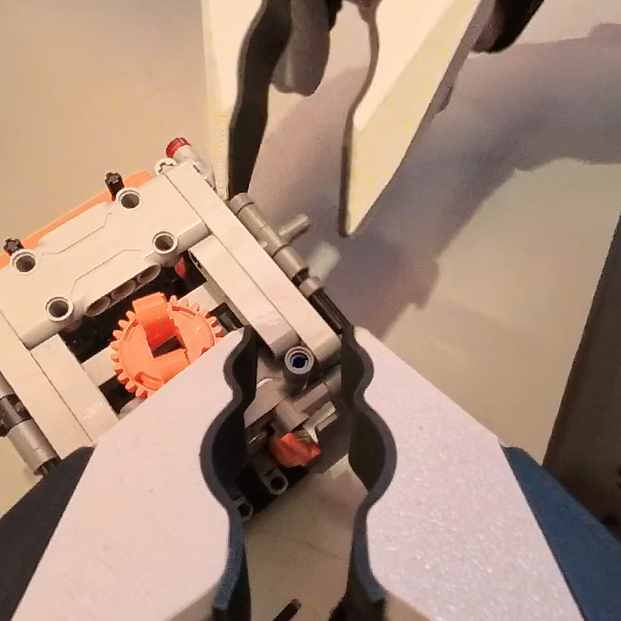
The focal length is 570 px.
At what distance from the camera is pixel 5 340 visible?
0.139m

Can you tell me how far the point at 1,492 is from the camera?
8.66 inches

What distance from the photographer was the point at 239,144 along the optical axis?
0.159 metres

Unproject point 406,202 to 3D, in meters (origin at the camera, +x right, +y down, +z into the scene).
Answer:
(0.048, -0.050, 0.293)

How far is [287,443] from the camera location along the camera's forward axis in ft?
0.502

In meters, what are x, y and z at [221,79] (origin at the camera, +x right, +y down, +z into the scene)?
(-0.023, -0.058, 0.157)

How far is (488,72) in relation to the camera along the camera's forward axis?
0.330 metres

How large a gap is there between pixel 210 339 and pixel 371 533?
82 millimetres

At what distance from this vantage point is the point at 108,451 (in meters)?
0.090

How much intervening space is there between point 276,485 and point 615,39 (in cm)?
32.4

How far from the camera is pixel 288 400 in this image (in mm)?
149

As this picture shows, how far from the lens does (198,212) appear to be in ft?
0.519

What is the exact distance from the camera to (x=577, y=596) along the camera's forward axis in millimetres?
66

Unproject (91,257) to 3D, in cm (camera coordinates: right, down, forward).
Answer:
(-5.7, -1.3, 15.0)

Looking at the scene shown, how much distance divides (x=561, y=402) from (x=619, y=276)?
6.6 cm
